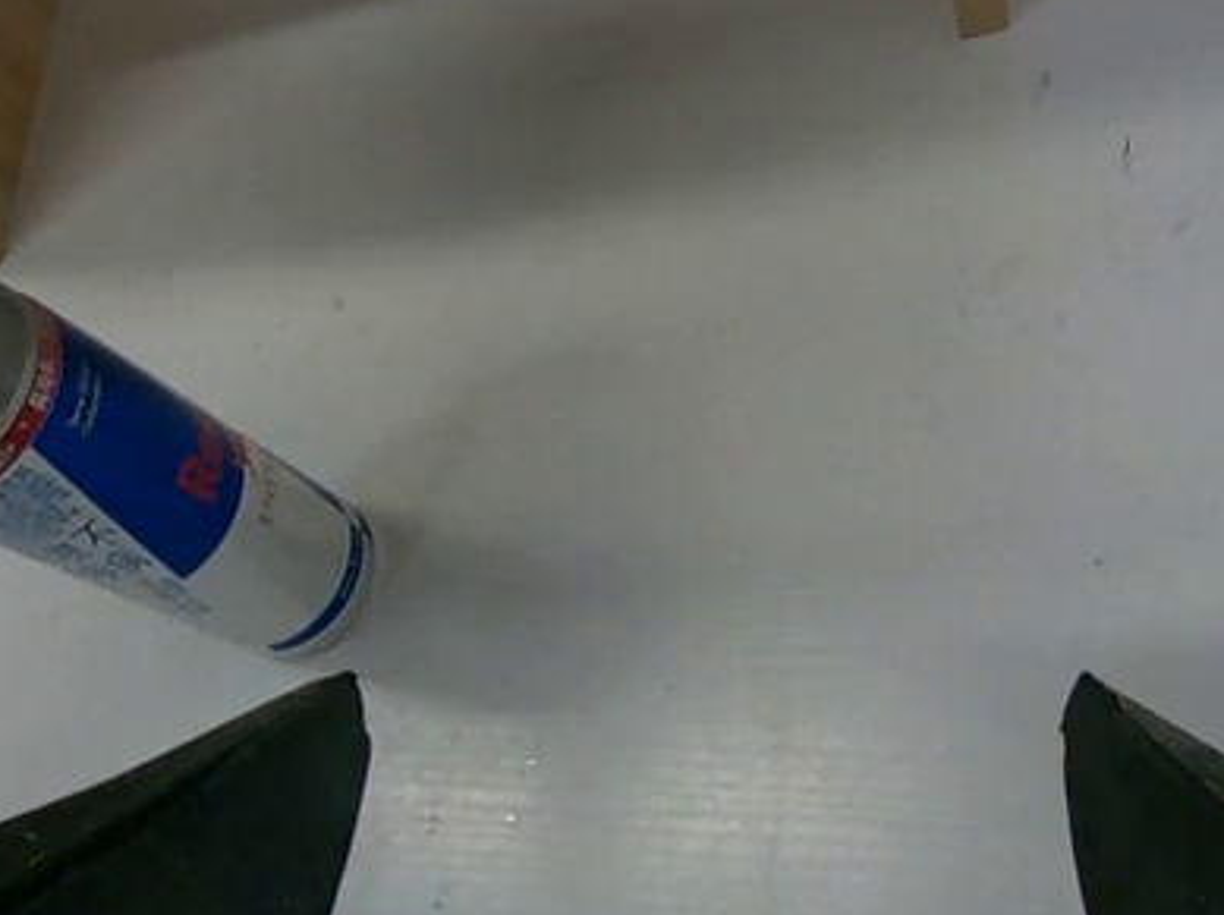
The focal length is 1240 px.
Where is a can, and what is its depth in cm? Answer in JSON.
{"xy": [114, 470], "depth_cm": 27.7}
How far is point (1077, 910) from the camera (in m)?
0.29
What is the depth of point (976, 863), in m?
0.30
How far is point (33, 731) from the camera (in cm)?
39.1
